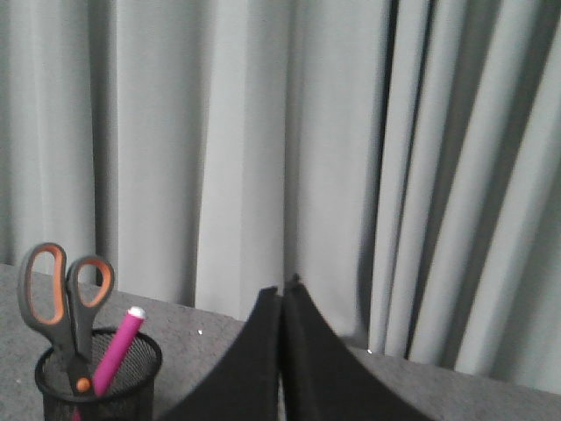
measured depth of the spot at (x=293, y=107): 54.1 centimetres
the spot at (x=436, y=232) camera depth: 53.6 centimetres
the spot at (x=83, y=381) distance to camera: 32.9 centimetres
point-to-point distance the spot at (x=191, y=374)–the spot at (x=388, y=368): 23.4 centimetres
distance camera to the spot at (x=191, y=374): 46.9 centimetres
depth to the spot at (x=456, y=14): 45.8 centimetres
